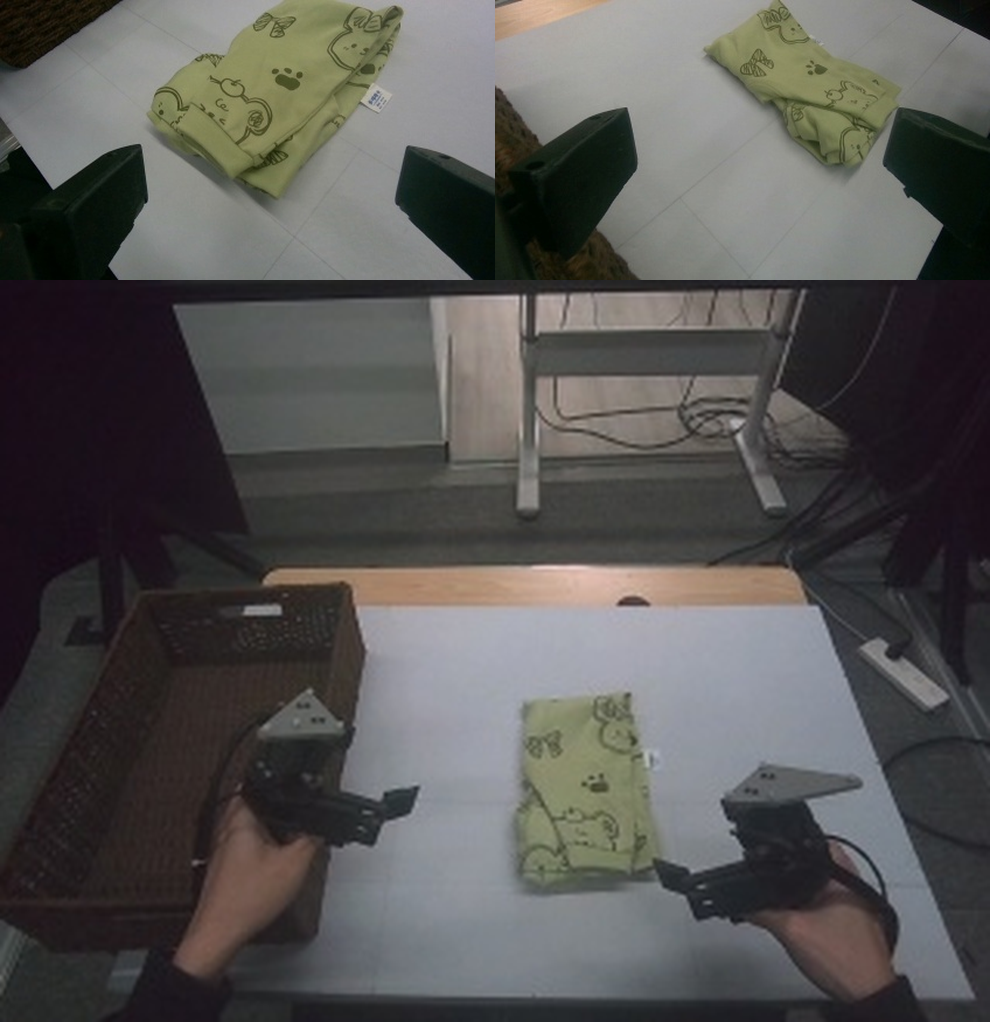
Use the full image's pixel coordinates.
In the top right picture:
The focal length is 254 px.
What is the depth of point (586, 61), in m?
0.303
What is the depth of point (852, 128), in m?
0.256
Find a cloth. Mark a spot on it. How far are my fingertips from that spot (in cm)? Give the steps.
Where the fingertips would meet: pixel (753, 128), depth ≈ 10.8 cm
Cloth: pixel (811, 92), depth ≈ 28.1 cm
Ahead = object depth - fingertip depth = 28.1 - 10.8 = 17.3 cm
Right of the fingertips ≈ 7.1 cm
Down from the fingertips ≈ -4.8 cm
Distance = sqrt(ahead^2 + right^2 + down^2) = sqrt(17.3^2 + 7.1^2 + (-4.8)^2) = 19.3 cm
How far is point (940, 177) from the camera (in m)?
0.069
